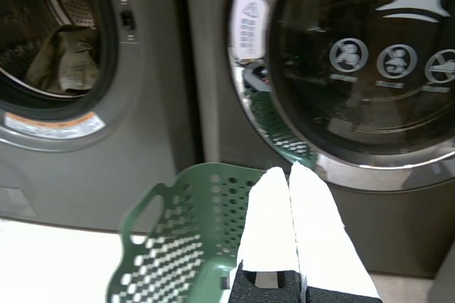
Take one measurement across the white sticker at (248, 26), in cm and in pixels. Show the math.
Physical span ≈ 5.3 cm
Edge pixels: (232, 26), (265, 28)
Span in pixels = √((265 - 232)² + (28 - 26)²) = 33 px
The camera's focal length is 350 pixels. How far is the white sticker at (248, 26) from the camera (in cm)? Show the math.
Depth = focal length · physical span / span in pixels = 350 · 5.3 / 33 = 56.2 cm
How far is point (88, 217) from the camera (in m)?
0.951
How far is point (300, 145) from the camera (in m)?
0.670
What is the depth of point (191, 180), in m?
0.739
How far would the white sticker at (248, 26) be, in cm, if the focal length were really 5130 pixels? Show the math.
Depth = focal length · physical span / span in pixels = 5130 · 5.3 / 33 = 823.9 cm
